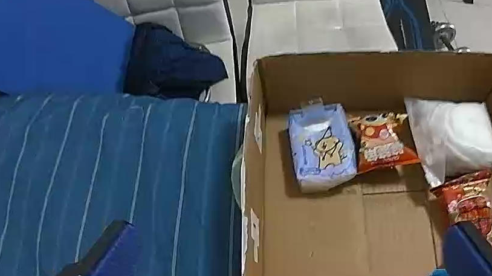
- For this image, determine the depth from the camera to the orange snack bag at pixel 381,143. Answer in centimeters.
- 42.8 centimeters
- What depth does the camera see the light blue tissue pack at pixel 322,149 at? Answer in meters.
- 0.438 meters
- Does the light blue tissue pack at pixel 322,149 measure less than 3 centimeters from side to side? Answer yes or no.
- no
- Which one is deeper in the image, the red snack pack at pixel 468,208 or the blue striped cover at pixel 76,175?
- the blue striped cover
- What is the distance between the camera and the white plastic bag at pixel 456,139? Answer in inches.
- 16.0 inches
